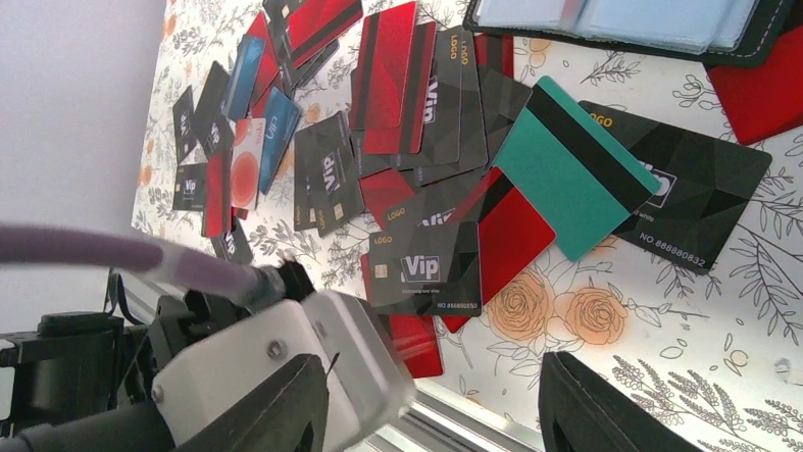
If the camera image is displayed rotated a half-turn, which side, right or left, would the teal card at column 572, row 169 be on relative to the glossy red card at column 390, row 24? left
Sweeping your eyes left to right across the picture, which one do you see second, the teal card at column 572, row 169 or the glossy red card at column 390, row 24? the teal card
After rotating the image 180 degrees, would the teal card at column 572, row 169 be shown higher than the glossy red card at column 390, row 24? yes
